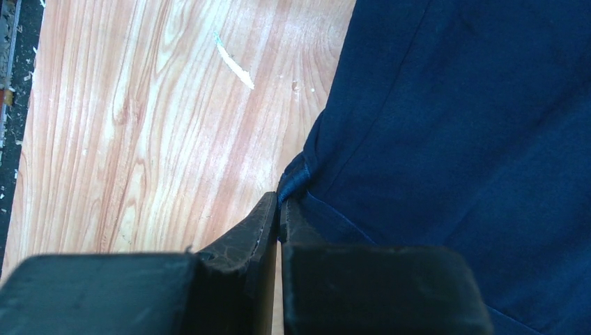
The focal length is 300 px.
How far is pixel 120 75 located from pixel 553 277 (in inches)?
9.24

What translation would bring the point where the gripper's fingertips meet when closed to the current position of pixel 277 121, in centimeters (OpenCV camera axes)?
(-0.2, -4.1, 0.4)

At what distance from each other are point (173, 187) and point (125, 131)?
4.1cm

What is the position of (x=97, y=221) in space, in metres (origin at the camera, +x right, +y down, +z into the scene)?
(-0.115, 0.033, 0.174)

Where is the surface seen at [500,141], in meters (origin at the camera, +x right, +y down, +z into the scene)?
(0.093, -0.011, 0.132)

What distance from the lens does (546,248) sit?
133 mm

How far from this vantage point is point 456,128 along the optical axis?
134mm

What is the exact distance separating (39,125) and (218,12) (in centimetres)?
12.3

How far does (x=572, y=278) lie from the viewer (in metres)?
0.132

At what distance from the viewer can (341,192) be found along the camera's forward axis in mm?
148

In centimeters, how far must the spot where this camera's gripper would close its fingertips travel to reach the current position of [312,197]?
1.6

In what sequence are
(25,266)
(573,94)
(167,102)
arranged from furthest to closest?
(167,102), (573,94), (25,266)

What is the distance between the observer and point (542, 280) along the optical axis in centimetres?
13.5

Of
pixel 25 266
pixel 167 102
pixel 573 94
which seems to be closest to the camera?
pixel 25 266

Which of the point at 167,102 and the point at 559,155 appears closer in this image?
the point at 559,155

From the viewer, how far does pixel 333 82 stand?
0.145 meters

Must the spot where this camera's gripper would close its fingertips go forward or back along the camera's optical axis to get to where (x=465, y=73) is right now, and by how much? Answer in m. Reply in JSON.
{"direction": "back", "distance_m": 0.019}

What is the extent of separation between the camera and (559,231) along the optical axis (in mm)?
131

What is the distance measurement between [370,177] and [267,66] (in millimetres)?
75

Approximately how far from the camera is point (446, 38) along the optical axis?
0.130 metres

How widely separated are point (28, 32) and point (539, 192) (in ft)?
0.968

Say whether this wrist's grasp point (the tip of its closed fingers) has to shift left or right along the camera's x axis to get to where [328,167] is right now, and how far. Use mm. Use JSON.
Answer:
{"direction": "right", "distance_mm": 24}

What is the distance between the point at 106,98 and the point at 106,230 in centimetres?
7.6

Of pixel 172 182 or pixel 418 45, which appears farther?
pixel 172 182

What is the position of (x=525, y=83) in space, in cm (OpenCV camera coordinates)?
(10.1, -3.6, 12.8)

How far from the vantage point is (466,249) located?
5.52 inches

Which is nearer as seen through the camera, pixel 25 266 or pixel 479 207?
pixel 25 266
